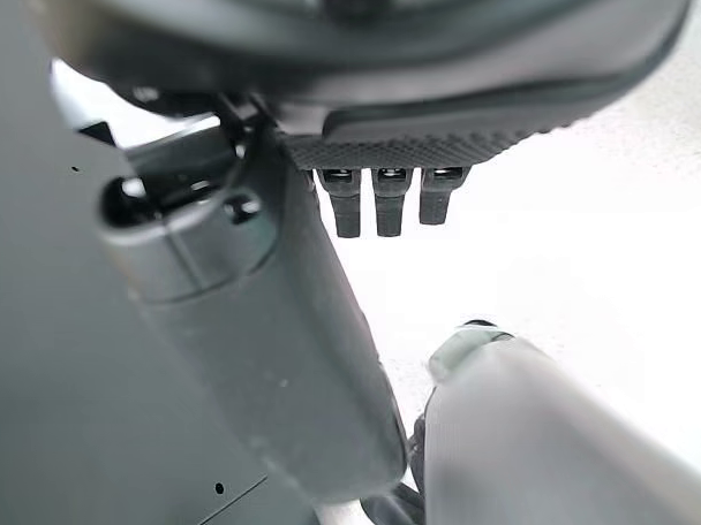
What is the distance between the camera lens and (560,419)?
0.564 feet

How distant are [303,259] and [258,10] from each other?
0.037 meters

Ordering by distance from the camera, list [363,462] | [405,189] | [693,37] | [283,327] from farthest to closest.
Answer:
[693,37] > [405,189] > [363,462] > [283,327]

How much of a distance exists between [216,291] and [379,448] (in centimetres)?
6.4

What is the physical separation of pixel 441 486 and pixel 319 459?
0.308ft

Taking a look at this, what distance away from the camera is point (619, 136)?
0.475 m

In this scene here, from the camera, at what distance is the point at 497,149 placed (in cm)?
7.5

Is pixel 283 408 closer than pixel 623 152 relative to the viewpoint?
Yes

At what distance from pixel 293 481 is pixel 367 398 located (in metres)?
0.027

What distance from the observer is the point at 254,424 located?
0.072 metres

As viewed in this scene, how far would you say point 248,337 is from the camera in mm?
62

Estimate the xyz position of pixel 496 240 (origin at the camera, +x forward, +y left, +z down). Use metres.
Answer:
(0.496, -0.208, -0.032)

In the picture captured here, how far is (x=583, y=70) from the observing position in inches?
1.97

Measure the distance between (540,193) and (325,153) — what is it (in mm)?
502

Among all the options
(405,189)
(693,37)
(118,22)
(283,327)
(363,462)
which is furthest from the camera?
(693,37)

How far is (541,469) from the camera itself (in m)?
0.143

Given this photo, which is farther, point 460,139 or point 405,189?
point 405,189

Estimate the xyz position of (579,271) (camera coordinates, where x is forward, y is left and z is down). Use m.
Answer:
(0.462, -0.305, 0.012)

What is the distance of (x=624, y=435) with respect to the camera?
150 millimetres

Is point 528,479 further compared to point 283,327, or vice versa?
point 528,479

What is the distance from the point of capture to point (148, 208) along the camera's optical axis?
0.054 metres

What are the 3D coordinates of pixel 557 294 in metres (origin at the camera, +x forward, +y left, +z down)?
(0.464, -0.277, 0.043)

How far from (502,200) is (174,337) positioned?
518mm
